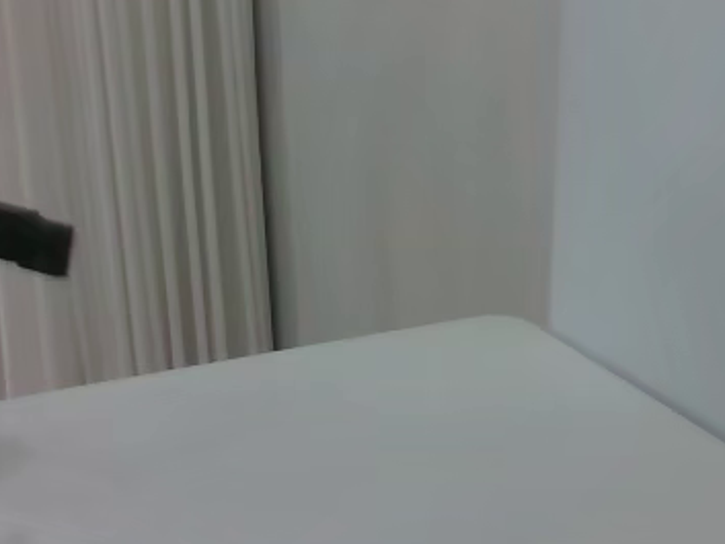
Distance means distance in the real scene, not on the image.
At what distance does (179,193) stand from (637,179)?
111.9 cm

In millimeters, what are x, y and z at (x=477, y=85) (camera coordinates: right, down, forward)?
(114, -187, 1248)

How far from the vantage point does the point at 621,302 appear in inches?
32.40

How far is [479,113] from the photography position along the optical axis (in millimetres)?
1254

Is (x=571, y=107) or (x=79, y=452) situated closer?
(x=79, y=452)

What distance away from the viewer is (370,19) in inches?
57.14

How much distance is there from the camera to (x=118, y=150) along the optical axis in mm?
1749

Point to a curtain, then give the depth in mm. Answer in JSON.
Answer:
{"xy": [103, 31], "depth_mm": 1669}

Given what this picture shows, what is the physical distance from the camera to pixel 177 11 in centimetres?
171.0

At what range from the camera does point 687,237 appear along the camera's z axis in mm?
757

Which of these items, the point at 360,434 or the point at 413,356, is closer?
the point at 360,434

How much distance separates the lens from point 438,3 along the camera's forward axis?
1.295 meters

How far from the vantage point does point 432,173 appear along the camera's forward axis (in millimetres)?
1375

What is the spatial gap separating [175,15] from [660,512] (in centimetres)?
122.8

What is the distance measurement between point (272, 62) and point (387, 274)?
0.422 m

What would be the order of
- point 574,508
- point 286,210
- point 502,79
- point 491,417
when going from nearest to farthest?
1. point 574,508
2. point 491,417
3. point 502,79
4. point 286,210

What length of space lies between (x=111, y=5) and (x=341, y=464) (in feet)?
3.655

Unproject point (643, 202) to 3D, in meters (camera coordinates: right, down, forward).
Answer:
(0.173, -0.044, 0.789)
